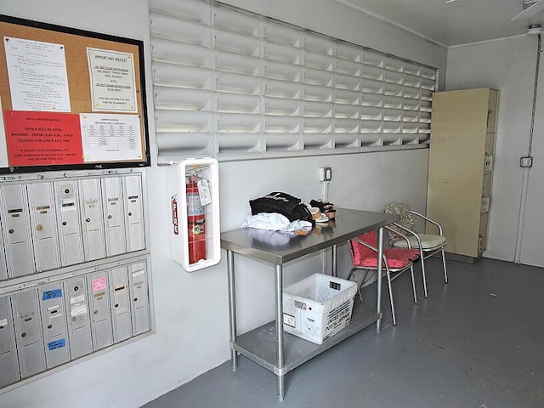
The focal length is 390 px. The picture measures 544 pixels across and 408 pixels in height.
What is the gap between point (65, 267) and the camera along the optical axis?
1.95 metres

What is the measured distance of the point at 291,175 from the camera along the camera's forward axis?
3.11 meters

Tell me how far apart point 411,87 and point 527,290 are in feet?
8.08

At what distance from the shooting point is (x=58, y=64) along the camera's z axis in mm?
1835

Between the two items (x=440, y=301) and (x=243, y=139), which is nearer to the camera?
(x=243, y=139)

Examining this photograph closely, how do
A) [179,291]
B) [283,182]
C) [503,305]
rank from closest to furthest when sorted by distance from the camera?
[179,291], [283,182], [503,305]

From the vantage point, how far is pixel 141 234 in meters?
2.22

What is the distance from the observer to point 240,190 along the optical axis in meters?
2.73

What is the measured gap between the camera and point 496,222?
4965 millimetres

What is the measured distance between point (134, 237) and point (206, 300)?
692 millimetres

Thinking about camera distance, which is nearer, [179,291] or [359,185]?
[179,291]

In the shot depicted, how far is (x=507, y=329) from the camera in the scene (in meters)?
3.17

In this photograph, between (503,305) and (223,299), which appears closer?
(223,299)

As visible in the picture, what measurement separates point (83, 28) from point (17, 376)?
1.68 meters

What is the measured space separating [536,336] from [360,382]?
159 centimetres

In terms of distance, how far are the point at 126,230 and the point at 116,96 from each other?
71cm

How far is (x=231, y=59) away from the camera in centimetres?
257

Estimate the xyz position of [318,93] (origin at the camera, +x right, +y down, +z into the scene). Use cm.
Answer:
(39, -92, 327)

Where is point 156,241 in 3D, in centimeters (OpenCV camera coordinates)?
(-67, 22, 230)

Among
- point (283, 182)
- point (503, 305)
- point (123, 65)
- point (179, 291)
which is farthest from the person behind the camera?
point (503, 305)

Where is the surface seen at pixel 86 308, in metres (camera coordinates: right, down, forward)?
(-0.96, 0.54, 2.04)

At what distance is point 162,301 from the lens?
2363 mm

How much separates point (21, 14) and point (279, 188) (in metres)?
1.88
